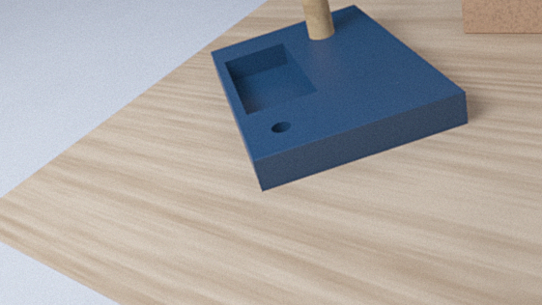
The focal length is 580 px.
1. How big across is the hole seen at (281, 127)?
roughly 1 cm
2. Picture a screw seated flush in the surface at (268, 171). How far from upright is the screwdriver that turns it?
roughly 90 deg
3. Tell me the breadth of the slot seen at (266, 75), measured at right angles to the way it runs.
roughly 4 cm
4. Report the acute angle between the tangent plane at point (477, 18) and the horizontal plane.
roughly 90 deg
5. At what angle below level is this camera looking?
roughly 33 deg
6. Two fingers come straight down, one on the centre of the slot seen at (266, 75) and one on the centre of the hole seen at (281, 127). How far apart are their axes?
roughly 6 cm
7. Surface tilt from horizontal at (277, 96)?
roughly 0 deg
